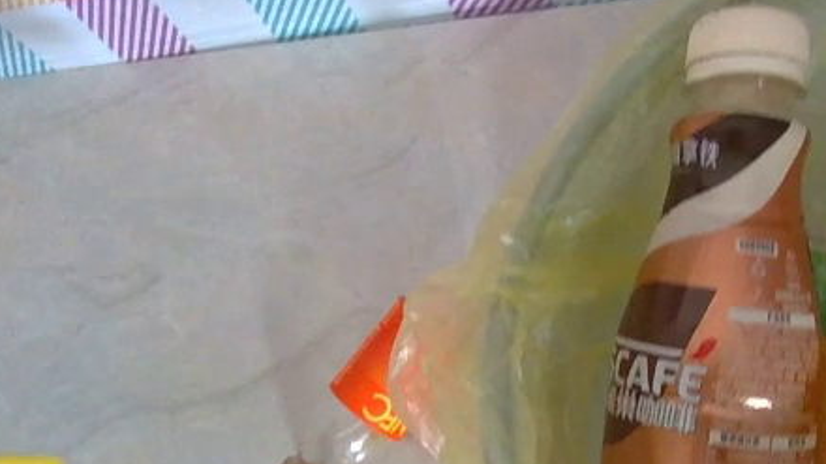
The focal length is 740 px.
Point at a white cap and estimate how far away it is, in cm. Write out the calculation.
Position in the image: (759, 40)
Edges: (688, 42), (808, 46)
Size in the image = sqrt((808 - 688)^2 + (46 - 42)^2) = 120 px
Physical size ≈ 3.1 cm
Distance from the camera = focal length * physical size / size in the image = 740 * 3.1 / 120 = 19.1 cm
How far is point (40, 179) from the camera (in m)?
0.70
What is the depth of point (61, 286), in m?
0.64
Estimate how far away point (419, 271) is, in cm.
54.2
